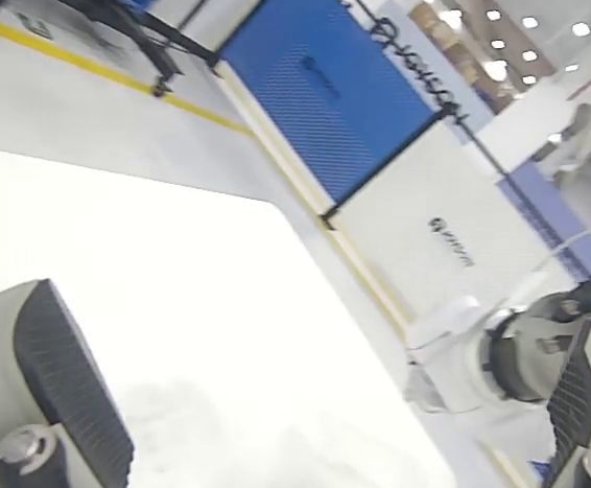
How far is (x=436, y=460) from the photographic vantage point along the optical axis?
0.789 meters

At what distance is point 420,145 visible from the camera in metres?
3.306

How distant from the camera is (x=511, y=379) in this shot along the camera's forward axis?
1.016 feet

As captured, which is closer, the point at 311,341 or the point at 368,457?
the point at 368,457

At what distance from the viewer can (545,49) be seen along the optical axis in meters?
6.068

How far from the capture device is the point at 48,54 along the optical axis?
222.9 cm

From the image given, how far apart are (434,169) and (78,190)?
9.819 ft

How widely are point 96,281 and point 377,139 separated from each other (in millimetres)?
3151

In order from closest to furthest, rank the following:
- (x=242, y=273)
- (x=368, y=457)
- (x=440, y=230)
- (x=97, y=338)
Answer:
(x=97, y=338) → (x=368, y=457) → (x=242, y=273) → (x=440, y=230)

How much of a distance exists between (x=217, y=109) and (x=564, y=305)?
3.350 metres

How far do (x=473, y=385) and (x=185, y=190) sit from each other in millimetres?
485

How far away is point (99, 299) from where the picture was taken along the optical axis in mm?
444

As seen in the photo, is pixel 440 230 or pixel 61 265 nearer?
pixel 61 265

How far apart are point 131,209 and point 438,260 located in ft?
9.604

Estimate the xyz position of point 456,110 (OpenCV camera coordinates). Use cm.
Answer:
(103.0, -85.2, 320.9)

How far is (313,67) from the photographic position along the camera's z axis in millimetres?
3595

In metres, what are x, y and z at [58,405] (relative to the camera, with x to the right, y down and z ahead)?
(-0.042, 0.029, 0.089)

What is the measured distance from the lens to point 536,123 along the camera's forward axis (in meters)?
5.929

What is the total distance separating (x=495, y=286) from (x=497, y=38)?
4336mm

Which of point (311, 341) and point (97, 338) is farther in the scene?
point (311, 341)

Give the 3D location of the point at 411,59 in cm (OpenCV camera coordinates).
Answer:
(76.9, -121.4, 336.9)

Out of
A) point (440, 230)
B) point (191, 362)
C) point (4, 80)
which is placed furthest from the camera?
point (440, 230)

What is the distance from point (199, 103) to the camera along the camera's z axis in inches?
126.80
